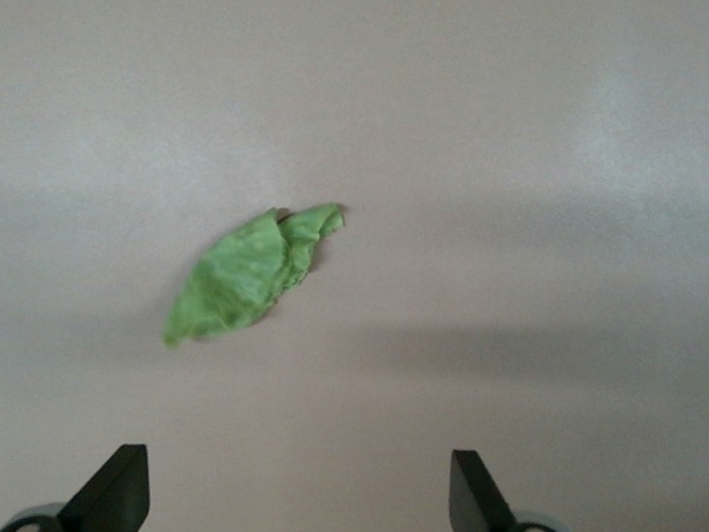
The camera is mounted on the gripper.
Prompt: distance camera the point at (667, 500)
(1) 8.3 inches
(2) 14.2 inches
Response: 2

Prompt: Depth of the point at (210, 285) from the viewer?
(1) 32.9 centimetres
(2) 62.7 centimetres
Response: 1

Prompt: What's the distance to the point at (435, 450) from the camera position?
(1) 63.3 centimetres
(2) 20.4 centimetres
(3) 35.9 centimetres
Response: 3

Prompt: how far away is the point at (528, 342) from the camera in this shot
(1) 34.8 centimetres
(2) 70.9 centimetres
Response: 1

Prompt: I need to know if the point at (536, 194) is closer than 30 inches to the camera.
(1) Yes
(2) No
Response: 1

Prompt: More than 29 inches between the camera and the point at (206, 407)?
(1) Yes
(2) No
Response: 2

